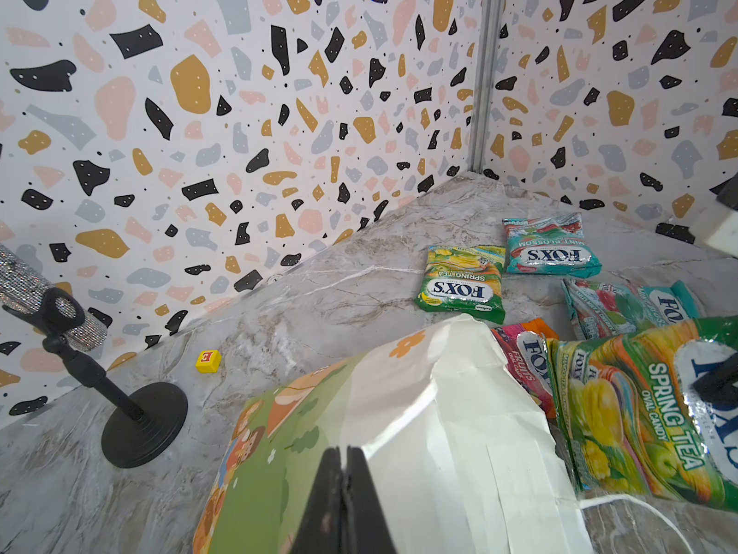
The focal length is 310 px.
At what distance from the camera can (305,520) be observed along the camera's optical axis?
0.212 feet

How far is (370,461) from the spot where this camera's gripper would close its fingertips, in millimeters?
28

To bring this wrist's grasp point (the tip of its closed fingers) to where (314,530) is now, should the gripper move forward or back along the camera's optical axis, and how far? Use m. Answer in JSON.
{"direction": "back", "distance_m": 0.029}

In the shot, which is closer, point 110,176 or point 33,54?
point 33,54

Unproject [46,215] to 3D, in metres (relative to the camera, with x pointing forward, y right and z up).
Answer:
(0.390, -0.434, 0.078)

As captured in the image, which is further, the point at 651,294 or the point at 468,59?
the point at 468,59

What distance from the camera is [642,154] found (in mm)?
620

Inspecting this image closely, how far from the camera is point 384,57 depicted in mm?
604

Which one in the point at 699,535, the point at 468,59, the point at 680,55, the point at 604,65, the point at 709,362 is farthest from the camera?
the point at 468,59

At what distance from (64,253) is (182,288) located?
16.8 centimetres

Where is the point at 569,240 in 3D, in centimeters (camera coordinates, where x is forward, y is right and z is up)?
(54.6, 33.4, 5.5)

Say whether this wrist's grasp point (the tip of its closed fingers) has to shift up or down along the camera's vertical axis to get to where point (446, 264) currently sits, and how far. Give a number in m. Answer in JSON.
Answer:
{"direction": "up", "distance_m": 0.073}

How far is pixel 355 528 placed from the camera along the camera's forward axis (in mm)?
62

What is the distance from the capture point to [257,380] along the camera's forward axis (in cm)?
45.2

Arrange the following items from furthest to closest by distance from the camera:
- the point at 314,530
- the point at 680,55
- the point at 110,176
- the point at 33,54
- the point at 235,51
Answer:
the point at 680,55, the point at 235,51, the point at 110,176, the point at 33,54, the point at 314,530

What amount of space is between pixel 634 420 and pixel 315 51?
60.6 centimetres

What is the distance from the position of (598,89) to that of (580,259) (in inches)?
13.27

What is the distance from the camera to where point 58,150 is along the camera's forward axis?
0.374 metres

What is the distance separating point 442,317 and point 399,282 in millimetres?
105

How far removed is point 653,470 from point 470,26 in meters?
0.773

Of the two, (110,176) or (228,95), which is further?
(228,95)

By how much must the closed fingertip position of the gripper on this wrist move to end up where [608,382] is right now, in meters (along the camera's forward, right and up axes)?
(0.180, 0.208, -0.028)

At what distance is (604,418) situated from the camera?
10.66 inches

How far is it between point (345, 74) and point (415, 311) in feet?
1.364

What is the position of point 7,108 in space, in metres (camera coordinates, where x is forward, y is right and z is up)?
(0.334, -0.415, 0.181)

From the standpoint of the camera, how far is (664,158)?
23.56 inches

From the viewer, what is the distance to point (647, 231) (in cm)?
59.8
